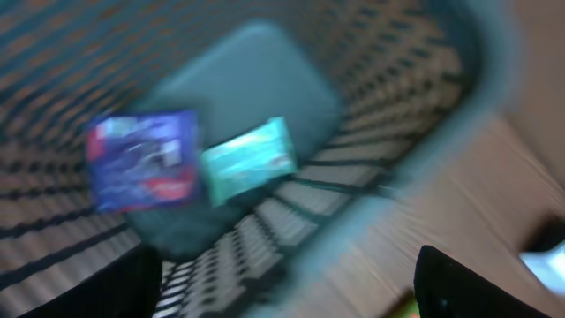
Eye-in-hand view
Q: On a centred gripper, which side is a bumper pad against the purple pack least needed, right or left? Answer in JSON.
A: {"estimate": "right"}
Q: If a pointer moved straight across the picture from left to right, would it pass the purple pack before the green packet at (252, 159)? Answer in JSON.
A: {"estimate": "yes"}
